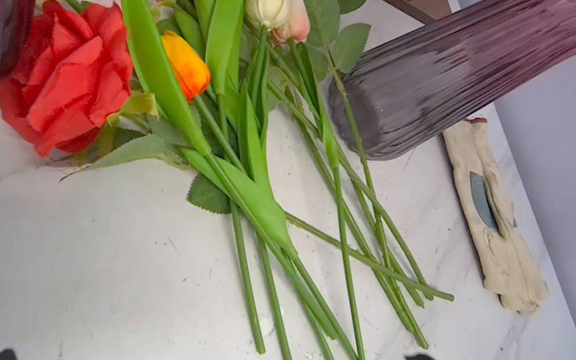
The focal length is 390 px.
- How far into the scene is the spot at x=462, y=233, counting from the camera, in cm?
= 52.2
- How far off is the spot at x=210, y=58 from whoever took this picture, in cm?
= 26.4
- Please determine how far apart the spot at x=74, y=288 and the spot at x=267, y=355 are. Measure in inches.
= 5.3
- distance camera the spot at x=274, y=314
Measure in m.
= 0.277
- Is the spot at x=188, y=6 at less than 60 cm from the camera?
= yes
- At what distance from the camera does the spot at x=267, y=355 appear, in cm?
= 26.7
